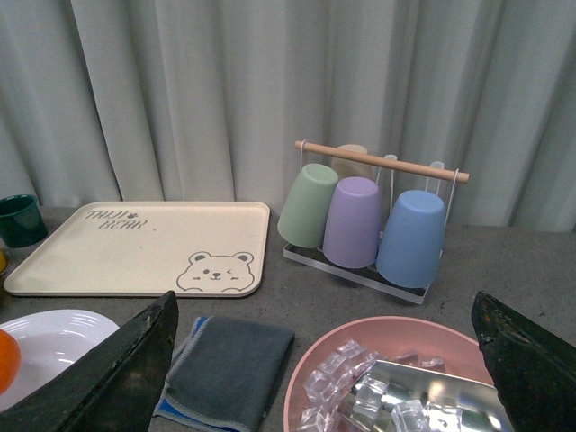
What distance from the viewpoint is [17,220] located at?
0.61 meters

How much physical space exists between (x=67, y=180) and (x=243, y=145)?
14.74 inches

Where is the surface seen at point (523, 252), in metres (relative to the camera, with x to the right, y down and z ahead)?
(0.404, 0.055, 0.611)

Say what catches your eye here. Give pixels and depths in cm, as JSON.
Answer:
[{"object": "pink bowl", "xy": [388, 328], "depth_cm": 34.5}]

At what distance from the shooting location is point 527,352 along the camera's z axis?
0.08 meters

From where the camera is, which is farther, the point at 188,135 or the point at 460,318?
the point at 188,135

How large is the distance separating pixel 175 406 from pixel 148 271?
251 millimetres

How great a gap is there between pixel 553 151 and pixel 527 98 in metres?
0.12

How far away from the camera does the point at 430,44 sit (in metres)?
0.57

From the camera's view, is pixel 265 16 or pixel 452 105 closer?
pixel 265 16

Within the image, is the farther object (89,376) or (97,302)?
(97,302)

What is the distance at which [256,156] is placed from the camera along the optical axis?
671mm

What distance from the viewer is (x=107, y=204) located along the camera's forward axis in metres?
0.74

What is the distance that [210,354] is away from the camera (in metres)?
0.41

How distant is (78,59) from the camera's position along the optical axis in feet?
1.94

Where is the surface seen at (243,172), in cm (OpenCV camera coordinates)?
(-8.8, -9.4, 70.1)

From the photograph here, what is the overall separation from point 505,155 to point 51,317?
2.450 feet

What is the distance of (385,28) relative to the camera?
53.5cm
